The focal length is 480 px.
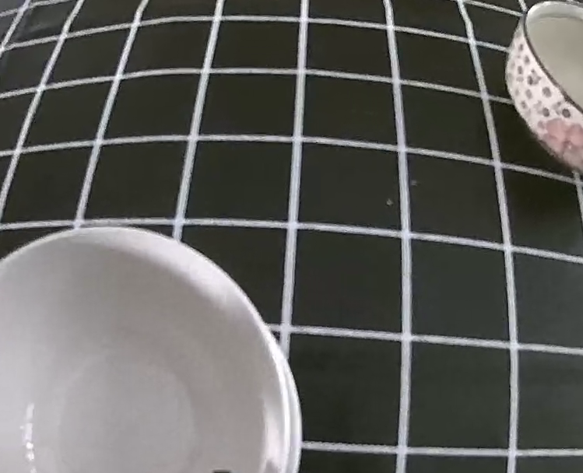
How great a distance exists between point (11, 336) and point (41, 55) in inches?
8.94

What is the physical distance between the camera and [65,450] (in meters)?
0.143

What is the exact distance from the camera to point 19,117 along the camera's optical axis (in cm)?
25.4

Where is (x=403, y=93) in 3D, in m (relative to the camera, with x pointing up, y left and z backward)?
(0.083, -0.062, -0.255)

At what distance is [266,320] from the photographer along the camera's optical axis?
0.663 feet

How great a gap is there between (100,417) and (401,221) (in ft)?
0.514

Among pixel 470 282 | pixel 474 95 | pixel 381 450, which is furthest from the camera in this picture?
pixel 474 95

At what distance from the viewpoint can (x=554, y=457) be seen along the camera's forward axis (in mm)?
178

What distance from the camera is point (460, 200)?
0.228 m

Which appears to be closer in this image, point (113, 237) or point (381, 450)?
point (113, 237)

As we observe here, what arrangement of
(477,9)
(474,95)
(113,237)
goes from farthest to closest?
(477,9) > (474,95) > (113,237)

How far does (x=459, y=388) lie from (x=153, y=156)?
18.4 centimetres

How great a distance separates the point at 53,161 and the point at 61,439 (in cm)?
15.6

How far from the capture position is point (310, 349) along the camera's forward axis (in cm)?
19.7

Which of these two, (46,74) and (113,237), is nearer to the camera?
(113,237)

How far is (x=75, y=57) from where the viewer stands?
0.272 metres

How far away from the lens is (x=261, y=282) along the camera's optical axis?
209 millimetres

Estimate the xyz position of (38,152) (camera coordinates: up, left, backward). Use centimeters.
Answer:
(5.6, 14.0, -24.2)

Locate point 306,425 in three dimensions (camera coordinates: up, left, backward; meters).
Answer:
(-0.077, -0.006, -0.184)

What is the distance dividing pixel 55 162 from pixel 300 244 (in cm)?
14.1

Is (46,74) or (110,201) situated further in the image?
(46,74)

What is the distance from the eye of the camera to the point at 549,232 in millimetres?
224

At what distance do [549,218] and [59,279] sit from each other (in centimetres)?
22.7
